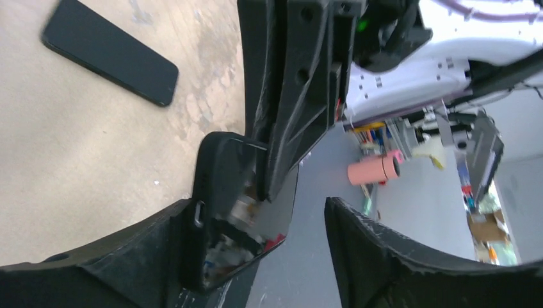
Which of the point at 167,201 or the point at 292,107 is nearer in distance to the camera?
the point at 292,107

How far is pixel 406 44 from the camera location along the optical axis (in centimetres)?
26.2

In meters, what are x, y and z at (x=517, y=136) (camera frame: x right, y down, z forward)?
(2.276, -0.185, 2.558)

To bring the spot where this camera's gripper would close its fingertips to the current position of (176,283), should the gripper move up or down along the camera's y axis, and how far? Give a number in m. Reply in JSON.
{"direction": "down", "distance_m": 0.029}

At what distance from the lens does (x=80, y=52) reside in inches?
11.52

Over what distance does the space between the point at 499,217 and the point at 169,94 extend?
2940 mm

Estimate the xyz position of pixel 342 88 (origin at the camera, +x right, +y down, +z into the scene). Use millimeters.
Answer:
(49, -50, 202)

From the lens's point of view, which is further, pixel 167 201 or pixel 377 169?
pixel 377 169

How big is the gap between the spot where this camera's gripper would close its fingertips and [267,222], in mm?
49

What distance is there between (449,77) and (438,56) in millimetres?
115

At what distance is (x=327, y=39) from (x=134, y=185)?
0.888ft

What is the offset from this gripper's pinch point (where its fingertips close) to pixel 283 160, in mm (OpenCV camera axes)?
(13, -23, 33)

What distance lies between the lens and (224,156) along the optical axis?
0.125 metres

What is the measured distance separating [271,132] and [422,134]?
1.431 m

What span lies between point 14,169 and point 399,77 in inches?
19.55

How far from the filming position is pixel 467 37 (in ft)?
0.979

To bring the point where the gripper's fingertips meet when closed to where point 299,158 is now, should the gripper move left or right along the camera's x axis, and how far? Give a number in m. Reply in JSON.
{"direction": "right", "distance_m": 0.025}

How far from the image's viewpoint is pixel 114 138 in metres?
0.311

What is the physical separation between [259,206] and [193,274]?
0.063 meters

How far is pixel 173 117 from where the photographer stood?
1.253ft

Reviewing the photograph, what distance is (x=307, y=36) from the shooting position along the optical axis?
152 mm

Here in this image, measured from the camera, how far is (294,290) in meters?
0.500

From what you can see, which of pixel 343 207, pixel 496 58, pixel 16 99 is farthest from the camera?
pixel 496 58

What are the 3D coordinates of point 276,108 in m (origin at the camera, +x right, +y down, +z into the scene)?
(0.001, -0.030, 0.174)

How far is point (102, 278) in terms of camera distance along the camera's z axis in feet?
0.218

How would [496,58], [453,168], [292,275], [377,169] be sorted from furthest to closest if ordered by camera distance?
[453,168]
[377,169]
[292,275]
[496,58]

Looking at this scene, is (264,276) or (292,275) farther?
(292,275)
